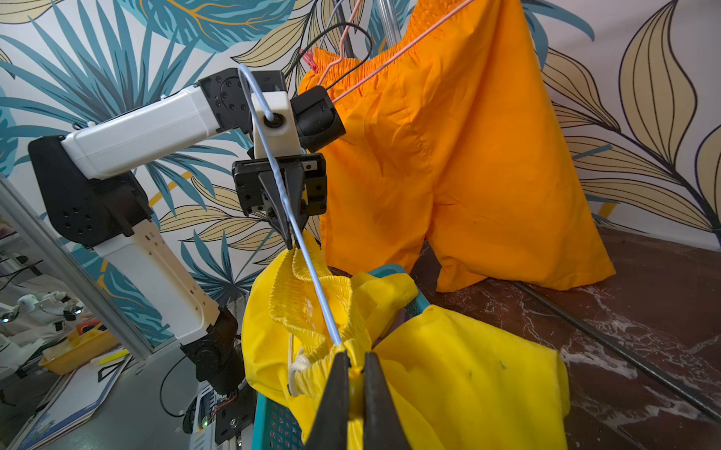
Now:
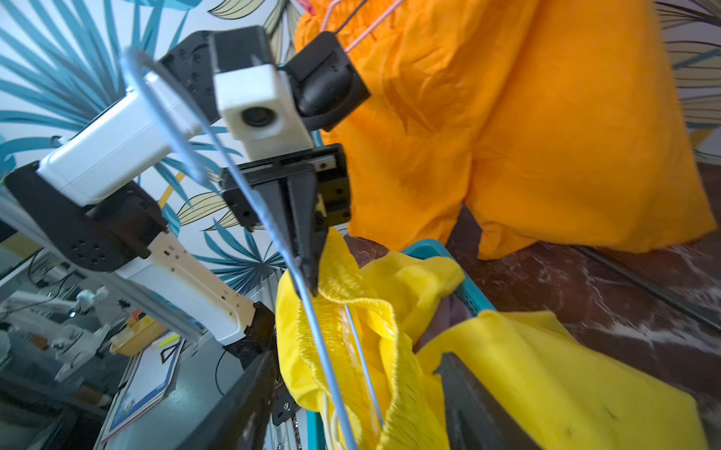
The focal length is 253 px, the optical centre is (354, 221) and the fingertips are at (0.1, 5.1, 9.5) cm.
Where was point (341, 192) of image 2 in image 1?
[320, 188]
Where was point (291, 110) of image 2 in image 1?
[293, 123]
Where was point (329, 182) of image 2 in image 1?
[312, 178]
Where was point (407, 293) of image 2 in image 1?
[368, 302]
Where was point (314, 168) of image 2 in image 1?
[302, 167]
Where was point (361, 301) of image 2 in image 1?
[326, 278]
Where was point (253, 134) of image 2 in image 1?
[268, 132]
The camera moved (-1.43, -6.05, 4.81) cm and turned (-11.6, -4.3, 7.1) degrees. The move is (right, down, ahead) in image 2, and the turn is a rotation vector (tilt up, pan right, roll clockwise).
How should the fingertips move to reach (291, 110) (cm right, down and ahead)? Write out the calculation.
In image 1: (293, 123)
Lens distortion: small, but non-square pixels can throw off triangulation
Depth by eye: about 14.7 cm
Right of the camera: about -3.7 cm
Down from the camera: about -6.0 cm
From the fingertips = (right, down, depth) - fingertips = (-3.7, -6.0, 14.7) - (0.1, 5.1, 9.5) = (-3.8, -11.1, 5.2) cm
If I closed now, would that point be between the fingertips? no
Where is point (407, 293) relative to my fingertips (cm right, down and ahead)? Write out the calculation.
In image 1: (368, 302)
Lens distortion: small
Without the rotation = (368, 302) rotated by (11.6, 4.3, -7.1) degrees = (393, 245)
Disparity in y = 245 - 293 = -48 px
Pixels from centre = 245 - 221 = 24 px
Depth = (focal length * move down - pixels from centre * move ahead) / disparity = (253 * (-6.05) - 24 * 4.81) / (-48) = (-1530.65 - 115.44) / (-48) = -1646.09 / (-48) = 34.3 cm
Right of the camera: about 7.2 cm
Down from the camera: about 9.0 cm
From the fingertips = (right, down, depth) - fingertips = (7.2, 9.0, 34.3) - (0.1, 5.1, 9.5) = (7.1, 3.9, 24.8) cm
If I closed now, would that point be between the fingertips? no
